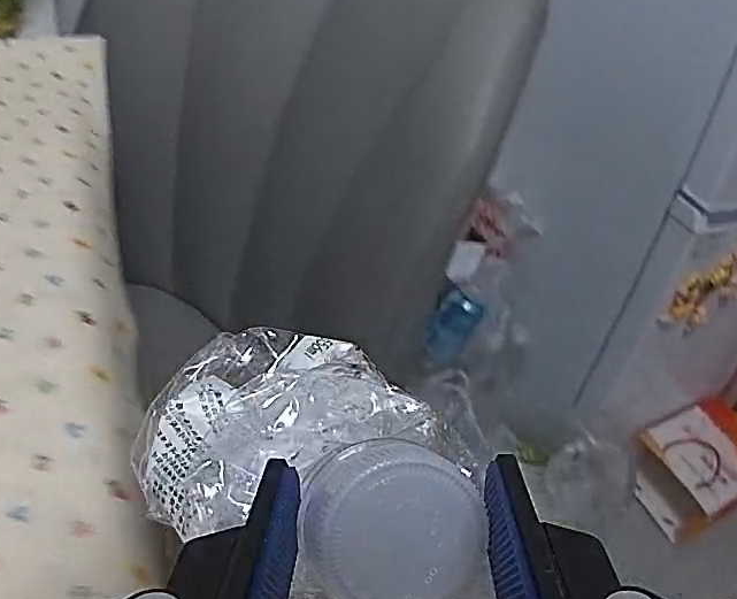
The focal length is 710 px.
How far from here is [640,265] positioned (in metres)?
0.97

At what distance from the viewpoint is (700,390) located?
1.26 metres

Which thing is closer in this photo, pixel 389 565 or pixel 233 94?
pixel 389 565

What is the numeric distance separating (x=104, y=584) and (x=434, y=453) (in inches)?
5.45

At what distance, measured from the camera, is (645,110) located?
0.91m

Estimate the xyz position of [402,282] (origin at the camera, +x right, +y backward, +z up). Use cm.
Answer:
(2.4, -48.7, 1.2)

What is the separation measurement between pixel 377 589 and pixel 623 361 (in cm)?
100.4

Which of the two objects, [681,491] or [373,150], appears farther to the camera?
[681,491]

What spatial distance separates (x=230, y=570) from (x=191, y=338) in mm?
648

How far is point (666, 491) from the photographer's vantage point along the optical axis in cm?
116.8

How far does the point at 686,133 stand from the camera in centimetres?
86.1

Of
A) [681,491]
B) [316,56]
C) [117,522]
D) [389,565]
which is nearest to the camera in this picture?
[389,565]

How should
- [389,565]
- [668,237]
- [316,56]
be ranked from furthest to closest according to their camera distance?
[668,237] → [316,56] → [389,565]

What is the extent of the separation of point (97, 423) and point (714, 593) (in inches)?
46.77

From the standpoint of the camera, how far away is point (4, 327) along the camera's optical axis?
268 millimetres

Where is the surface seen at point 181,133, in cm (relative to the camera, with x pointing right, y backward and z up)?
(-19.0, -68.6, 16.7)

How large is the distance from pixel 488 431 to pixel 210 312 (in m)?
0.49

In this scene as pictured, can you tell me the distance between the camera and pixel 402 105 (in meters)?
0.52

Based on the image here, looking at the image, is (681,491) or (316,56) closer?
(316,56)

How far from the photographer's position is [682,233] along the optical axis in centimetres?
90.1

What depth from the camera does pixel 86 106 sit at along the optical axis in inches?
17.58

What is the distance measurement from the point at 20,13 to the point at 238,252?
31.9cm

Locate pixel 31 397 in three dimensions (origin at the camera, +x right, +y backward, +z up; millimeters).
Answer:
(-128, -245, -37)
